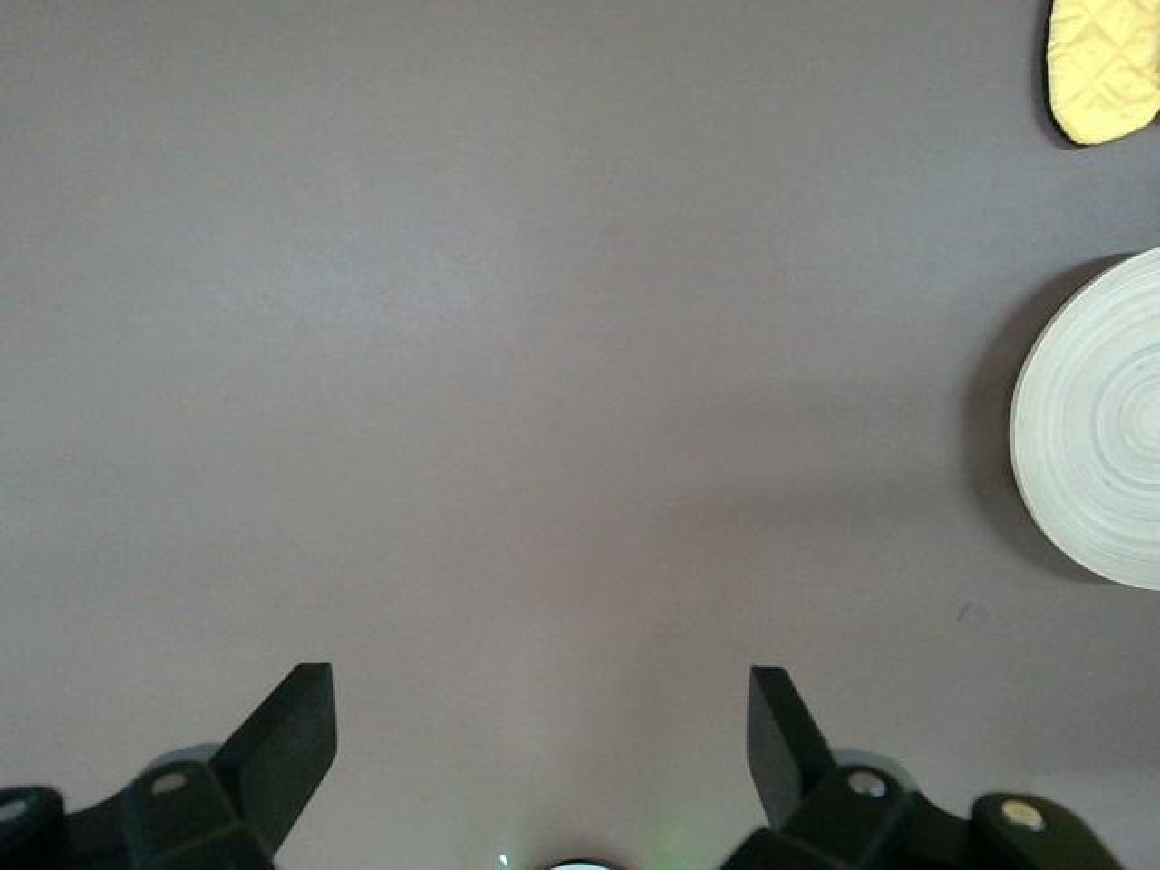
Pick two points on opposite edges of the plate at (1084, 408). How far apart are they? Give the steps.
Actual size ≈ 24.4 cm
Edge pixels: (1084, 287), (1084, 566)
Size in pixels = 566 - 287 = 279 px
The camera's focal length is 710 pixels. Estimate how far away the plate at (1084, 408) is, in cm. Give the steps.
Distance = focal length × actual size / size in pixels = 710 × 24.4 / 279 = 62.1 cm
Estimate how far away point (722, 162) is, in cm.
60.0
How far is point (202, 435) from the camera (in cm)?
65.3
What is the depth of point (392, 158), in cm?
60.8
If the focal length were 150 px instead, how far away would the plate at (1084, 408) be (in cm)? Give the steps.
Distance = focal length × actual size / size in pixels = 150 × 24.4 / 279 = 13.1 cm
